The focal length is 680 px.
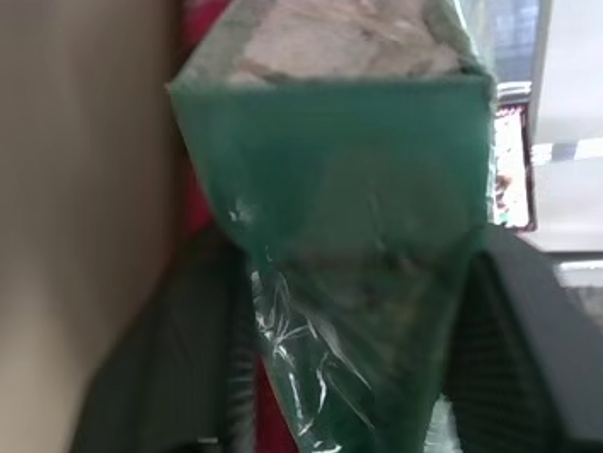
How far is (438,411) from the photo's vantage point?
0.284 feet

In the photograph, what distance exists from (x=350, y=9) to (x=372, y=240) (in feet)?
0.097

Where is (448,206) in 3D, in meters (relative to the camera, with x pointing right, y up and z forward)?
(0.016, 0.002, 0.076)

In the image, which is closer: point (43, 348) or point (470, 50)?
point (470, 50)

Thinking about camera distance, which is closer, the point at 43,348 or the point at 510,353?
the point at 510,353

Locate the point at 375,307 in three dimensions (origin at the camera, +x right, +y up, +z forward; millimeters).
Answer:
(9, -10, 82)

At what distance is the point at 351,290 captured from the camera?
8.1 cm

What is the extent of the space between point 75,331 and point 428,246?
0.183 feet

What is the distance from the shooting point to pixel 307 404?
0.296ft

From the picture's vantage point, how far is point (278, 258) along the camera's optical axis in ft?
0.264

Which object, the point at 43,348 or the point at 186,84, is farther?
the point at 43,348

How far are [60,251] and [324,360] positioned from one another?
0.043 meters

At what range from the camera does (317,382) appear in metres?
0.088

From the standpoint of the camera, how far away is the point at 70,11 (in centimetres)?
10.3

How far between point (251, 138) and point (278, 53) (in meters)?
0.011

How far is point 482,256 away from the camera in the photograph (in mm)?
76

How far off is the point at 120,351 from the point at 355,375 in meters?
0.031

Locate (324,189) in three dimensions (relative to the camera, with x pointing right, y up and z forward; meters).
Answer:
(0.003, 0.004, 0.076)

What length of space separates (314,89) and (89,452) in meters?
0.042

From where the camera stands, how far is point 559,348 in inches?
2.62

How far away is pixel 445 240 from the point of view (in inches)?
3.05
